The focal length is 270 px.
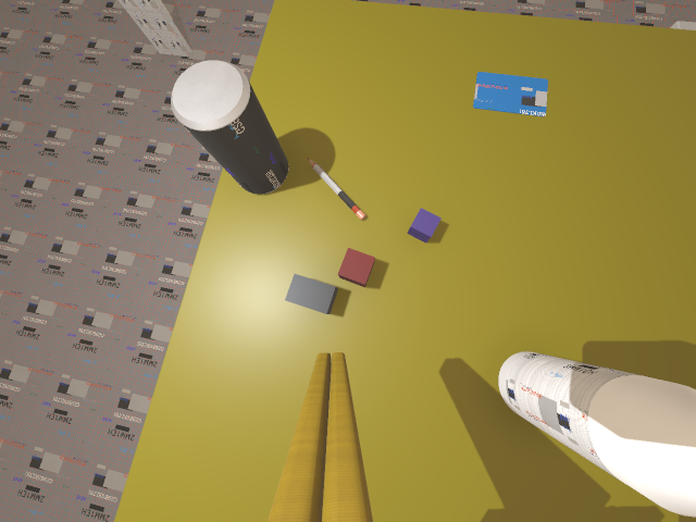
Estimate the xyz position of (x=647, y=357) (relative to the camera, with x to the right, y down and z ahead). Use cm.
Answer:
(29.9, 9.6, 26.7)

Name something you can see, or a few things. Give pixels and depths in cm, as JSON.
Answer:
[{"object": "can", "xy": [230, 124], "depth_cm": 21.2}, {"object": "block", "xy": [311, 294], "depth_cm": 27.0}, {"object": "pencil", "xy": [337, 189], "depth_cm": 31.4}, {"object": "cube", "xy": [356, 266], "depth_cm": 27.2}, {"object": "bottle", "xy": [612, 422], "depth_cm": 14.8}, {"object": "card", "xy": [511, 94], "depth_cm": 33.3}]

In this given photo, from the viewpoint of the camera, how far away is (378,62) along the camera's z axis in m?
0.355

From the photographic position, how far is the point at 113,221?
1.334 meters

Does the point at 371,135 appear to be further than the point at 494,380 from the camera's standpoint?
Yes

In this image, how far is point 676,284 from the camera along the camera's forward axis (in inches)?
10.99

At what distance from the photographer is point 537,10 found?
143.9 cm

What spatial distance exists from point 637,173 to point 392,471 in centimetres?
42.0

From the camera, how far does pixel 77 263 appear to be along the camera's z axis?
1300 mm

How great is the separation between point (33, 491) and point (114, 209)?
124.2 centimetres

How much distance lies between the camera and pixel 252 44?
1.504 meters

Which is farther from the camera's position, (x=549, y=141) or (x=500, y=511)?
(x=549, y=141)

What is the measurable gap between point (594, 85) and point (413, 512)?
520 mm

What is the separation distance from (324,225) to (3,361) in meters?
1.863

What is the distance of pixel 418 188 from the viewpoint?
31.7 cm

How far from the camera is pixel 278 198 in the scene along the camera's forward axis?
0.324m

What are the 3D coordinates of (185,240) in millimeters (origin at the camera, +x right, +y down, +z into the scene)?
(-783, -97, 1292)
